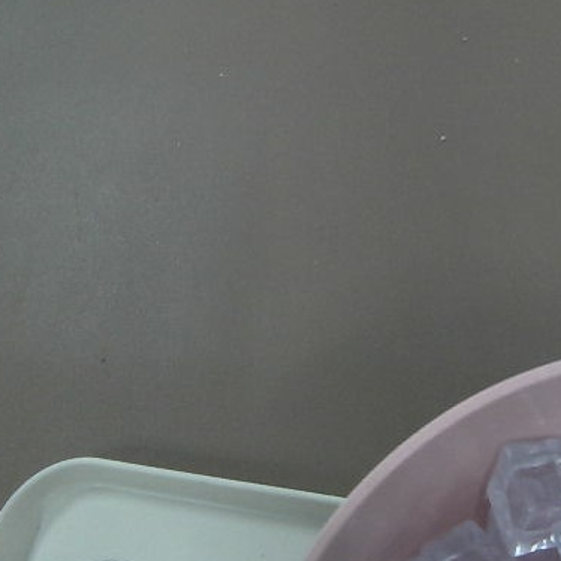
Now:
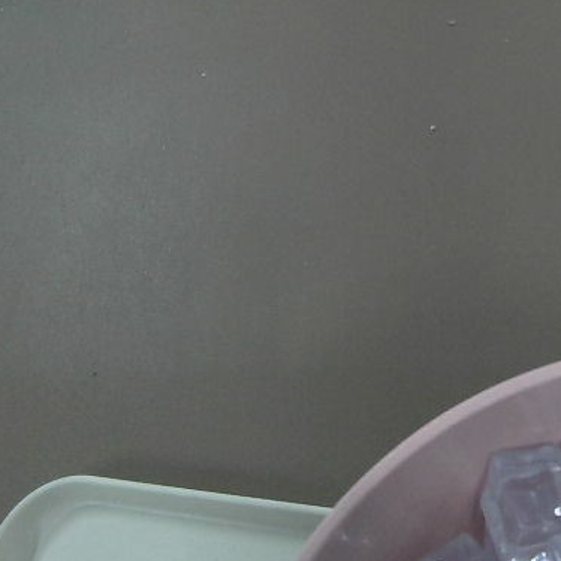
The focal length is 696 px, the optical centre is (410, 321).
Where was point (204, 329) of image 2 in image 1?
[213, 321]
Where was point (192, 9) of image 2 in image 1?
[210, 12]
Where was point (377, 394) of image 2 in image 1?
[381, 390]
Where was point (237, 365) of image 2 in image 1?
[244, 357]
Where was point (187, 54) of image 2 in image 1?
[205, 55]
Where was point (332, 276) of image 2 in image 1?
[341, 275]
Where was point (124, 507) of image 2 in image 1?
[129, 491]
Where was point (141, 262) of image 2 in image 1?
[152, 254]
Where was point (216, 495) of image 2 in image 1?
[221, 482]
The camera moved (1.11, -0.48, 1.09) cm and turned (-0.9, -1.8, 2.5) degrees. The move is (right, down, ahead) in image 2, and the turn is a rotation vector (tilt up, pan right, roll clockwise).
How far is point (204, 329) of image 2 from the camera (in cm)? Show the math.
Same point in image 1: (213, 321)
Lens distortion: small
With the camera's turn undone = (213, 321) rotated by (0.9, 1.8, -2.5) degrees = (236, 318)
Shift in x = 236 - 204 = 32 px
Pixels from centre = 236 - 410 = -174 px
Depth = (focal length × move right - pixels from centre × move ahead) / shift = (696 × 1.11 - (-174) × 1.09) / 32 = (772.56 - (-189.66)) / 32 = 962.22 / 32 = 30.1 cm
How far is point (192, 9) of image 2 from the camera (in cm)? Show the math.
Same point in image 1: (210, 12)
Lens distortion: small
With the camera's turn undone = (210, 12) rotated by (0.9, 1.8, -2.5) degrees = (219, 10)
Shift in x = 219 - 192 = 27 px
Pixels from centre = 219 - 410 = -191 px
Depth = (focal length × move right - pixels from centre × move ahead) / shift = (696 × 1.11 - (-191) × 1.09) / 27 = (772.56 - (-208.19)) / 27 = 980.75 / 27 = 36.3 cm
